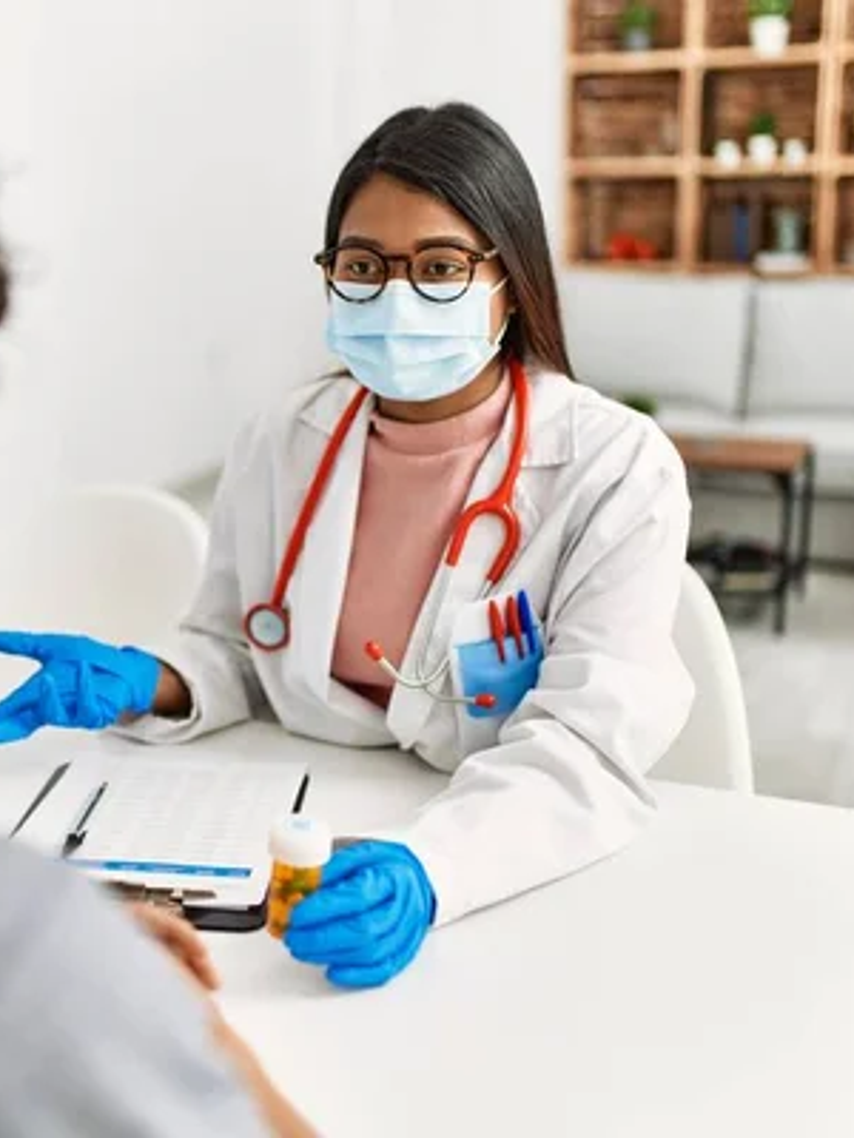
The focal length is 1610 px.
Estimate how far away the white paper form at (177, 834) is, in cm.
136.5
